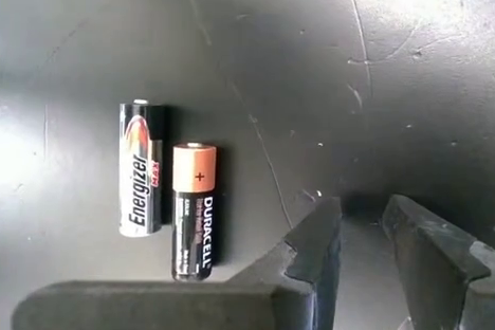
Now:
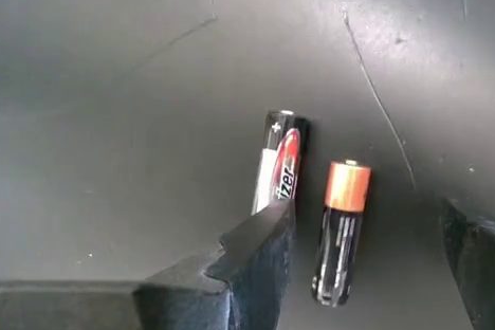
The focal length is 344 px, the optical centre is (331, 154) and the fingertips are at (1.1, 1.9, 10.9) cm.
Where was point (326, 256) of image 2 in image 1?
[179, 237]
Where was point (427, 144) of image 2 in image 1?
[277, 118]
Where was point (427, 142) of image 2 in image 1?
[277, 116]
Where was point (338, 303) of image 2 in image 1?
[198, 279]
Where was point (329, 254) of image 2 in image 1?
[180, 235]
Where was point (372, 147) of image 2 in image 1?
[225, 126]
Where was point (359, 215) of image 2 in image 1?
[209, 194]
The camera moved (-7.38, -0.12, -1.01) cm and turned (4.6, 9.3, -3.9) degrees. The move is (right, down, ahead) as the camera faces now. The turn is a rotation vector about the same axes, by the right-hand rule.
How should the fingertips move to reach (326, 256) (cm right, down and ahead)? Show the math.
Match in image 1: (179, 237)
Lens distortion: small
Without the rotation = (179, 237) rotated by (-4.6, -9.3, 3.9) degrees = (95, 262)
Parallax in x = 95 − 326 = -231 px
Pixels from centre = 95 − 331 = -236 px
Depth = (focal length × move right − pixels from centre × move ahead) ÷ parallax = (344 × (-7.38) − (-236) × (-1.01)) ÷ (-231) = (-2538.72 − 238.36) ÷ (-231) = -2777.08 ÷ (-231) = 12.0 cm
Right of the camera = (x − centre x) × depth ÷ focal length = (326 − 331) × 12.0 ÷ 344 = -0.2 cm
Down from the camera = (y − centre y) × depth ÷ focal length = (256 − 154) × 12.0 ÷ 344 = 3.6 cm
From the fingertips = (right, down, depth) − fingertips = (-0.2, 3.6, 12.0) − (1.1, 1.9, 10.9) = (-1.3, 1.7, 1.1) cm
Would the fingertips close on that exact spot? no
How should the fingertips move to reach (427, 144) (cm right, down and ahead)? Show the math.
Match in image 1: (277, 118)
Lens distortion: small
Without the rotation = (277, 118) rotated by (-4.6, -9.3, 3.9) degrees = (220, 139)
Parallax in x = 220 − 427 = -207 px
Pixels from centre = 220 − 331 = -111 px
Depth = (focal length × move right − pixels from centre × move ahead) ÷ parallax = (344 × (-7.38) − (-111) × (-1.01)) ÷ (-207) = (-2538.72 − 112.11) ÷ (-207) = -2650.83 ÷ (-207) = 12.8 cm
Right of the camera = (x − centre x) × depth ÷ focal length = (427 − 331) × 12.8 ÷ 344 = 3.6 cm
Down from the camera = (y − centre y) × depth ÷ focal length = (144 − 154) × 12.8 ÷ 344 = -0.4 cm
From the fingertips = (right, down, depth) − fingertips = (3.6, -0.4, 12.8) − (1.1, 1.9, 10.9) = (2.5, -2.3, 1.9) cm
Would the fingertips close on that exact spot? no
